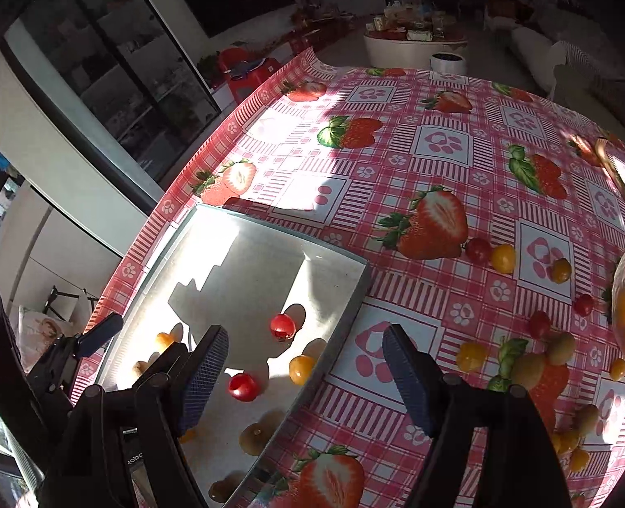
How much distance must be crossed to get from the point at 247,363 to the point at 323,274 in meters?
0.098

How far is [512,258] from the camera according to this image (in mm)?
153

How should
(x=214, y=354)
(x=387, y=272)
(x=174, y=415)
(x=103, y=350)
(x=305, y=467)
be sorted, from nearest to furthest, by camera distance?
(x=174, y=415) → (x=214, y=354) → (x=305, y=467) → (x=387, y=272) → (x=103, y=350)

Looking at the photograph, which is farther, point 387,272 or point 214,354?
point 387,272

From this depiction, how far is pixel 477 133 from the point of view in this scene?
24.9cm

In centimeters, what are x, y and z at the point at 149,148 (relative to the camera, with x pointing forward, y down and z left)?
(136.1, -73.6, 110.8)

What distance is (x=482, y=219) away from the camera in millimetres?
195

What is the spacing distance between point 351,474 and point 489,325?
0.150m

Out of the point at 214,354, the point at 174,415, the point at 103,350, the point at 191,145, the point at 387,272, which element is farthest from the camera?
the point at 191,145

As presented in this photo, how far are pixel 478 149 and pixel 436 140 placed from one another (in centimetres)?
5.4

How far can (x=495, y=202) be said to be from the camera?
0.647ft

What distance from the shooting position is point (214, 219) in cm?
25.8

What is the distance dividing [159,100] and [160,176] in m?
0.577

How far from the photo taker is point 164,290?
0.252 metres

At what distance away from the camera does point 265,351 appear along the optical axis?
19.2 cm

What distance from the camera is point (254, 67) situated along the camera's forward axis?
1.517m

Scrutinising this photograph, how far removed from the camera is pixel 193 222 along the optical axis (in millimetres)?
265

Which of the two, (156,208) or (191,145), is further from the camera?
(191,145)

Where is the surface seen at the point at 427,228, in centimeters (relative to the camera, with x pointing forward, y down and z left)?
(20.7, -2.3, -10.2)

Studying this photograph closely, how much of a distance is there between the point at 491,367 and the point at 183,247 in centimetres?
31.9

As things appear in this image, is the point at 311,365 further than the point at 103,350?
No

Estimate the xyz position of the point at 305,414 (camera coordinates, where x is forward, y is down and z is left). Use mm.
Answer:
(160, 118, 4)

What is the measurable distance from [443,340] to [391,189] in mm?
152
